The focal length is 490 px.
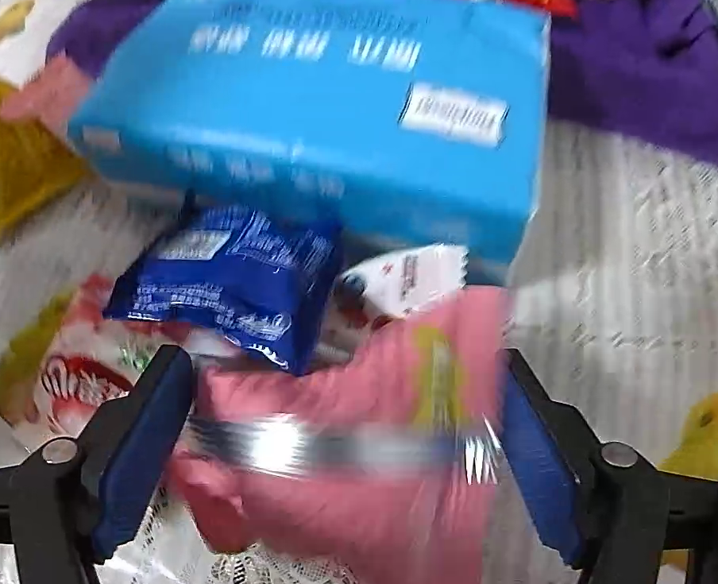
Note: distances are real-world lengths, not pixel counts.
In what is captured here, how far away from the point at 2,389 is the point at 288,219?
13.7 cm

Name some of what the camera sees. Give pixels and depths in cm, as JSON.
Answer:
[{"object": "tissue box", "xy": [322, 108], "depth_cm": 12.5}, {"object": "dark blue packet", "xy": [235, 283], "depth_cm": 11.7}, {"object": "blurred pink packet", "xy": [354, 481], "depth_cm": 9.2}]

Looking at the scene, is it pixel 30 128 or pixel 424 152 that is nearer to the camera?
pixel 424 152

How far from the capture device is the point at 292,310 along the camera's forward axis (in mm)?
113

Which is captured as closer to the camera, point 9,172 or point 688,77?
point 688,77

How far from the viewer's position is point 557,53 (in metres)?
0.16

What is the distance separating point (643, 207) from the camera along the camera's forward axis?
0.17 m

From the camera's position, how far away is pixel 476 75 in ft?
0.41

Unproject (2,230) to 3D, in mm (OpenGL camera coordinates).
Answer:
(-174, 25, -192)

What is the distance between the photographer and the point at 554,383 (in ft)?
0.48

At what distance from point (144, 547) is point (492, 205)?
0.475ft

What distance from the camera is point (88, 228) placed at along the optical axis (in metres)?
0.19

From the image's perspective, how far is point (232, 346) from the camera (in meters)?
0.11

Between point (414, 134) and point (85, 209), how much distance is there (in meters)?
0.16

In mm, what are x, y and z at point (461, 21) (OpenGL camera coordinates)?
(33, 83, -133)

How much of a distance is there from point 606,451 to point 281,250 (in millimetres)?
89

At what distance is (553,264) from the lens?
16.2 cm

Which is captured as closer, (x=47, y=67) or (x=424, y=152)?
(x=424, y=152)
